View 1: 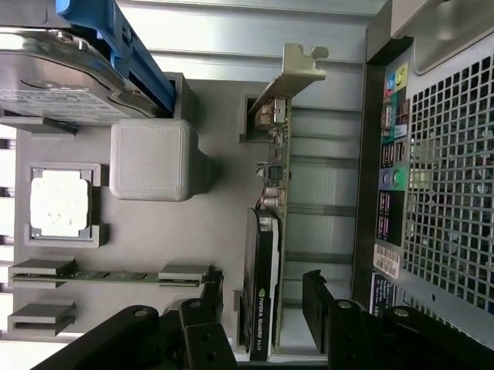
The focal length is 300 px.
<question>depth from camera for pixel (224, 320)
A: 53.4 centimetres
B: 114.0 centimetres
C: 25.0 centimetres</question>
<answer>C</answer>
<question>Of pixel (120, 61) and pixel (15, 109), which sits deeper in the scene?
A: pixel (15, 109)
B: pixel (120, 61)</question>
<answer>A</answer>
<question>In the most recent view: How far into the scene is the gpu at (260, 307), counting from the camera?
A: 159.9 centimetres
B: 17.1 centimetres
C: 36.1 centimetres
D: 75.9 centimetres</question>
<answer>B</answer>
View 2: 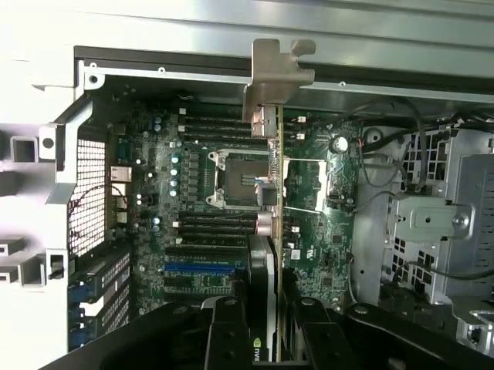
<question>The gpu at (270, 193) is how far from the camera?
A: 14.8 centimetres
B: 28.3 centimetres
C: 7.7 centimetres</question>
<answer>A</answer>
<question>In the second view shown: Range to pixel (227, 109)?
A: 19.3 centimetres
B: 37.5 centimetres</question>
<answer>B</answer>
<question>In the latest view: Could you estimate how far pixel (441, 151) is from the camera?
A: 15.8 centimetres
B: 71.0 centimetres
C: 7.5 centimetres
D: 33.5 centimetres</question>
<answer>D</answer>
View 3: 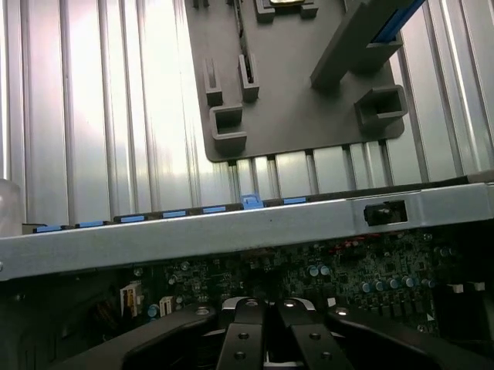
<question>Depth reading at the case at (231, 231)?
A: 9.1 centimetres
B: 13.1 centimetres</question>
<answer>B</answer>
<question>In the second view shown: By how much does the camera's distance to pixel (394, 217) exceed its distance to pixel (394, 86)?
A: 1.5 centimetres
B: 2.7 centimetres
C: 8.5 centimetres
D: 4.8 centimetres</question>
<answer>C</answer>
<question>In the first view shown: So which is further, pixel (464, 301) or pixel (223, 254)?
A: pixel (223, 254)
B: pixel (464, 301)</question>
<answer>A</answer>
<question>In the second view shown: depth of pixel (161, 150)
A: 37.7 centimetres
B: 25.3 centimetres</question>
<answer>A</answer>
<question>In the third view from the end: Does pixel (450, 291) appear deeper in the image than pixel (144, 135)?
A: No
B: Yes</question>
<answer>B</answer>
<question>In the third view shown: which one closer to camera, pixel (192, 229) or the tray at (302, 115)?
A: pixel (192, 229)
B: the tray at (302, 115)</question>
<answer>A</answer>
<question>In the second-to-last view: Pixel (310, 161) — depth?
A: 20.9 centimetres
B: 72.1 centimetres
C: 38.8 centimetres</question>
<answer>C</answer>
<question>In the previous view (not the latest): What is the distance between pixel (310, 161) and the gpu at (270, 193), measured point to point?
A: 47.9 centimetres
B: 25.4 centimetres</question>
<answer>B</answer>
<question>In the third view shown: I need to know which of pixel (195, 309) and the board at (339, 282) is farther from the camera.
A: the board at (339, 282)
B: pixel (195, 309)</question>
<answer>A</answer>
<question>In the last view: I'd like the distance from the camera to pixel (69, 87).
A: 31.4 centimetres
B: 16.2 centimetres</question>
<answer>A</answer>
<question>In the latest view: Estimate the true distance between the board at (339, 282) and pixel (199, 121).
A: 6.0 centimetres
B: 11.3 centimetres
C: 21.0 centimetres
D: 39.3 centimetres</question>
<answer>C</answer>
